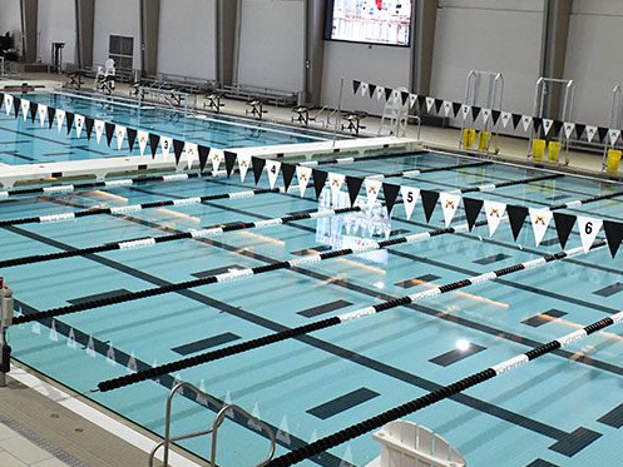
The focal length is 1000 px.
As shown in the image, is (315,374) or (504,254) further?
(504,254)

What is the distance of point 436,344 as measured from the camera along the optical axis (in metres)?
8.21

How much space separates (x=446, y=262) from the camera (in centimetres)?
1105

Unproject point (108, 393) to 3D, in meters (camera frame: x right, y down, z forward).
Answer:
(-1.38, 1.09, 6.72)

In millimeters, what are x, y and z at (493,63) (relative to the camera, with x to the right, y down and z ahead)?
(3952, -3700, 21905)

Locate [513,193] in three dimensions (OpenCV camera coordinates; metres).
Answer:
(3.11, -0.61, 15.44)

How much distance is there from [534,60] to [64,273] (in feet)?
46.4

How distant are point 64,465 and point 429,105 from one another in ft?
56.4

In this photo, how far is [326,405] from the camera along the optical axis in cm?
683

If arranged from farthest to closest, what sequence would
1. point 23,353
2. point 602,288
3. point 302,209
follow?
point 302,209
point 602,288
point 23,353

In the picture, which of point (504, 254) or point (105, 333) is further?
point (504, 254)

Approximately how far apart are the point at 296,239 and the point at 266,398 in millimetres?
4949

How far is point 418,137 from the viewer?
68.4ft

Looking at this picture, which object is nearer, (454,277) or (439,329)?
(439,329)

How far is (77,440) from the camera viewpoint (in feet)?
17.8

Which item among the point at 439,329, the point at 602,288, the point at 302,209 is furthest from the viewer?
the point at 302,209

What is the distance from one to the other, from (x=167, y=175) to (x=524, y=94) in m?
9.38

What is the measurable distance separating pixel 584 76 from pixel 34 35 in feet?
67.4

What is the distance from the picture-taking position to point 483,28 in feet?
72.1

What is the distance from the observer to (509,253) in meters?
11.6

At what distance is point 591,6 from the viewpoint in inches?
795

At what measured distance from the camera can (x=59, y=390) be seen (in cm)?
627

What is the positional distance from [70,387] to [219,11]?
2105 centimetres
